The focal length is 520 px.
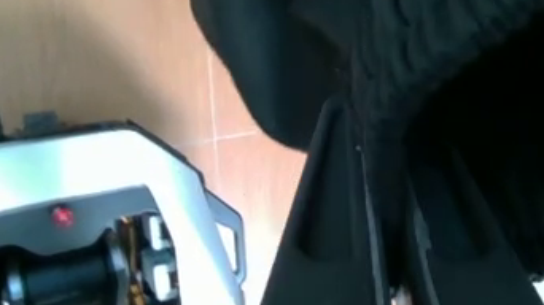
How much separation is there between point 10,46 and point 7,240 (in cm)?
36.6

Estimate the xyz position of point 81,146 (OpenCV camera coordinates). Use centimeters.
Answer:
(-28.6, -0.9, 83.9)

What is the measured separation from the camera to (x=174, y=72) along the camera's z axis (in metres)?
1.127

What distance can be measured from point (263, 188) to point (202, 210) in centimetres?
35.4

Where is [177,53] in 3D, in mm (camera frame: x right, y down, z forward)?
(-193, -210, 1122)

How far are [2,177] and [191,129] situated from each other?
0.438 meters

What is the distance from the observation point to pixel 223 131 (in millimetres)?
1210

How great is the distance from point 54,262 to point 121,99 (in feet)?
1.137

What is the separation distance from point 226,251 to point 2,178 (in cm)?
39.3

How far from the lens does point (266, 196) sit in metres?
1.300

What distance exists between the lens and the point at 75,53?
40.71 inches

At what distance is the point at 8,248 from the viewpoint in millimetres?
840

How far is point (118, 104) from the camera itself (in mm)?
1090

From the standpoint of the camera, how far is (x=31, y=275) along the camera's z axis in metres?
0.893

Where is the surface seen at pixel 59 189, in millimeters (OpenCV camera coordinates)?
(-318, 57, 840)

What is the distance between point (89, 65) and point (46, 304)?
44.1cm

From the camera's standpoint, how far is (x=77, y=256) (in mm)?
918

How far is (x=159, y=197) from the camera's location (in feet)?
2.971
